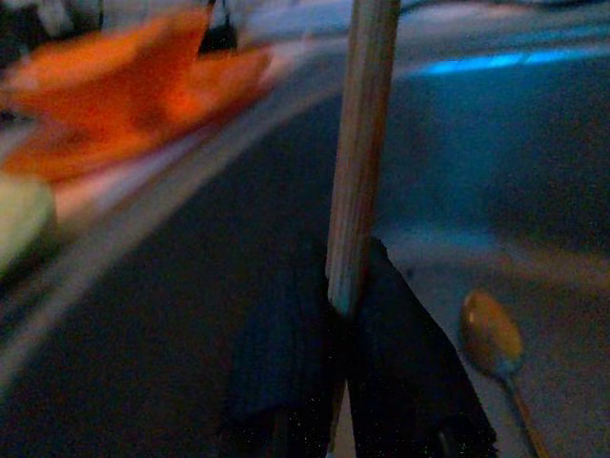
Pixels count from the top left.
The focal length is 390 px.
Is the spot at pixel (217, 169) at a shallower depth than the spoon at (493, 344)? yes
Along the camera's viewing axis, how much farther is the orange dishes at (143, 105) than the wooden stick at (359, 154)? No need to be exact. 0.23 m
Find the distance between the spot at pixel (490, 65) and the camera. No need to be exact. 0.25 m
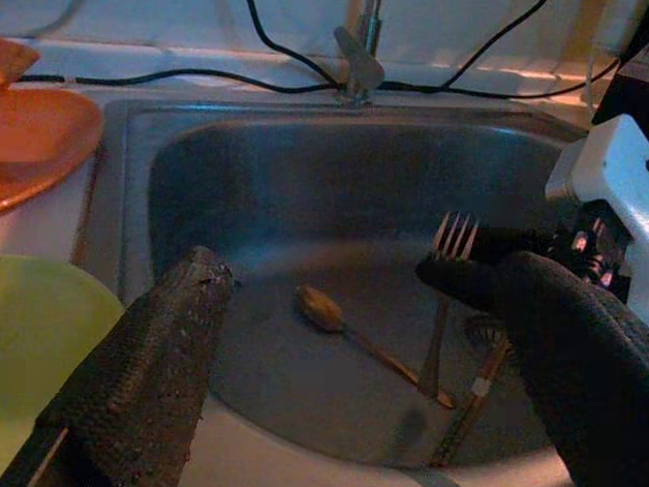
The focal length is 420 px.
Is the spoon at (334, 315) at a shallower depth than the spot at pixel (21, 301)? no
Find the distance between the spot at pixel (145, 94) and the camera. No need to be exact. 0.42 m
